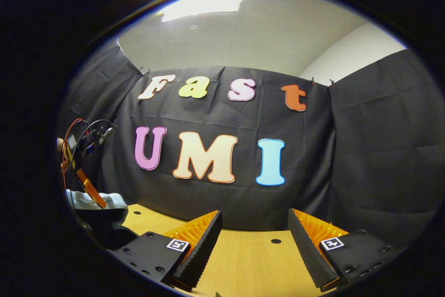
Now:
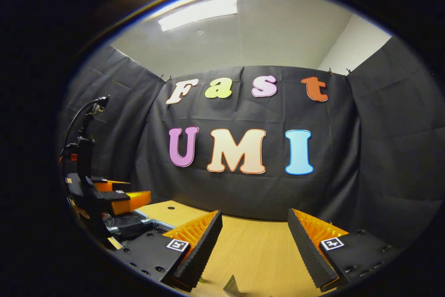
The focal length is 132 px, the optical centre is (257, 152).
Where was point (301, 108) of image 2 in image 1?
[276, 116]
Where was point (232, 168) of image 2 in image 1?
[199, 175]
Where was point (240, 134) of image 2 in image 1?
[210, 139]
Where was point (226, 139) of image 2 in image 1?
[194, 143]
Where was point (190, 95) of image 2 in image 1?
[163, 91]
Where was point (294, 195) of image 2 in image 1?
[264, 206]
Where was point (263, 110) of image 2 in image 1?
[237, 115]
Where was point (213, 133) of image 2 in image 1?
[181, 135]
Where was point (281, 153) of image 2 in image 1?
[252, 162]
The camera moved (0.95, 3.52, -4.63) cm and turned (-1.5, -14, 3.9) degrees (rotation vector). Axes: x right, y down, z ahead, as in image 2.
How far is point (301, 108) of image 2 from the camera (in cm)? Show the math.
Match in image 1: (276, 116)
Lens distortion: too large to triangulate
Depth ≈ 81.1 cm
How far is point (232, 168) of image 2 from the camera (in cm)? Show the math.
Match in image 1: (199, 175)
Lens distortion: too large to triangulate
Depth ≈ 76.5 cm
